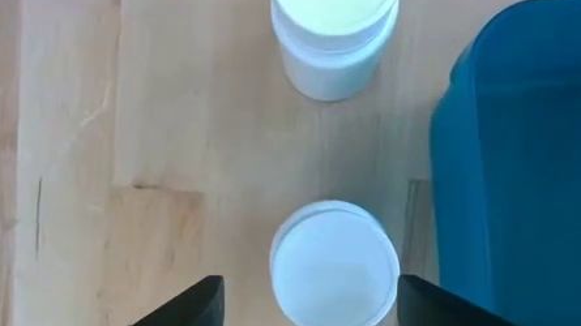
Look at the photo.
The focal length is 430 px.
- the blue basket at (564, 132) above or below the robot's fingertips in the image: above
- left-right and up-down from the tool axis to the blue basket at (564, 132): right by 107 millimeters; up by 31 millimeters
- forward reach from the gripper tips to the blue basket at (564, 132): 82 millimeters
